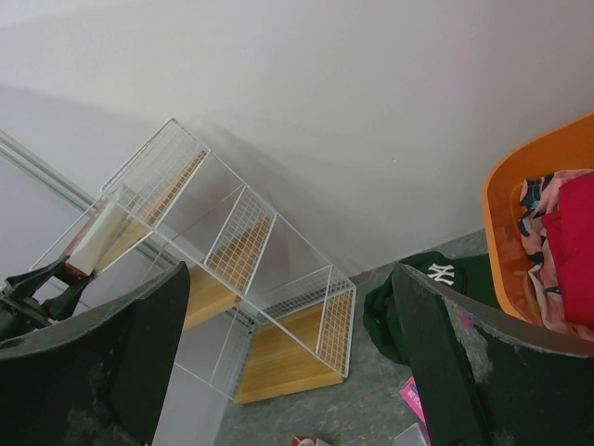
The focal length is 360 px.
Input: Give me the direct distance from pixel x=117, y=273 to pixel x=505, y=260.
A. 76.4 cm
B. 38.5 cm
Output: A.
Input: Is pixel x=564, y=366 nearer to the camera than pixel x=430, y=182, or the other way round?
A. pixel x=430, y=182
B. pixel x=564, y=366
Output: B.
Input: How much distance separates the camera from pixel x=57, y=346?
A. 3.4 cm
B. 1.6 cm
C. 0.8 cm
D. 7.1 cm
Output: D.
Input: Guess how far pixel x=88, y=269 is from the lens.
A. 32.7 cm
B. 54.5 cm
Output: B.
